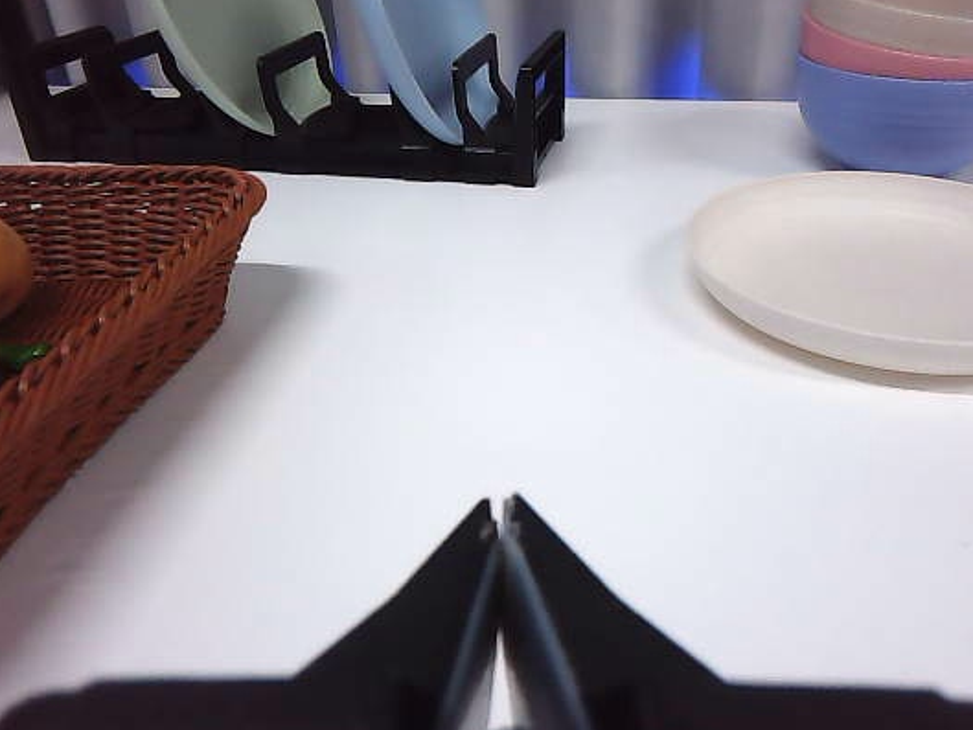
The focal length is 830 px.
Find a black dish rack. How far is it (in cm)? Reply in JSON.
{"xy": [105, 122], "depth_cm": 61.4}
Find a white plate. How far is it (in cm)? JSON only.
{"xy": [869, 269], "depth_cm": 43.0}
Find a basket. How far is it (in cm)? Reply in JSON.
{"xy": [133, 243], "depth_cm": 41.4}
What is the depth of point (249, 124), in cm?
57.7
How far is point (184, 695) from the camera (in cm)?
5.6
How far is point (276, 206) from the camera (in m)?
0.544
